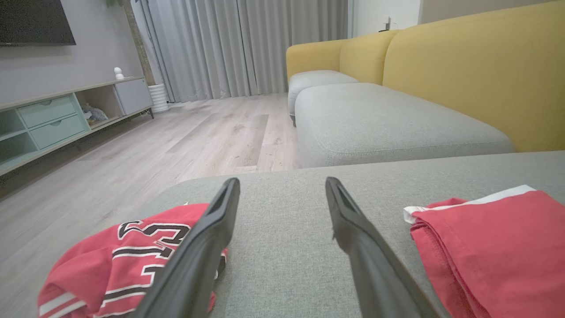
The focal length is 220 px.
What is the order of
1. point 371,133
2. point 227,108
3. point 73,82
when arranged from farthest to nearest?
point 227,108, point 73,82, point 371,133

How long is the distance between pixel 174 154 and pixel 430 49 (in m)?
1.674

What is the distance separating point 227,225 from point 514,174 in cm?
47.1

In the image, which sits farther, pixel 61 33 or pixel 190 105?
pixel 190 105

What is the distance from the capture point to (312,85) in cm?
162.4

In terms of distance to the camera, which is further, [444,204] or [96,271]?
[444,204]

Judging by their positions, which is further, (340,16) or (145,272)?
(340,16)

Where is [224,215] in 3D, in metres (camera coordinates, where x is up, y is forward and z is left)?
(-0.017, 0.077, 0.021)

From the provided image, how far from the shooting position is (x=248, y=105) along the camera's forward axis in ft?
9.504

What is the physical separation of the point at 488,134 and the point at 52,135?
7.983 ft

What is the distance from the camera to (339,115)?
2.568ft

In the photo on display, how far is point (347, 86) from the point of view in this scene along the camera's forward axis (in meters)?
1.340

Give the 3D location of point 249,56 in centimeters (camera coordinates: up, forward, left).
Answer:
(175.5, 337.4, 52.6)

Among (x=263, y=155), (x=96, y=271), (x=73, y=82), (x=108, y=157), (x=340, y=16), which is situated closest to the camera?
(x=96, y=271)

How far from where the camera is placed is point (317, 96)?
1.161 m

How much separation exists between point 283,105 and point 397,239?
102.96 inches

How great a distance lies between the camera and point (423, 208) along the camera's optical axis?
0.225 metres

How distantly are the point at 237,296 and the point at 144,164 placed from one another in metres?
1.552

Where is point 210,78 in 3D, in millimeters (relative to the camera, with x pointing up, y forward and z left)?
(1463, 3508, 1183)

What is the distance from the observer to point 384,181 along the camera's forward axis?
0.356 meters

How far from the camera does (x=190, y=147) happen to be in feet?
5.492

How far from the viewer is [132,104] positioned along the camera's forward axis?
2.289 metres

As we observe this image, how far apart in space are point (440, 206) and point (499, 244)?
0.273 ft
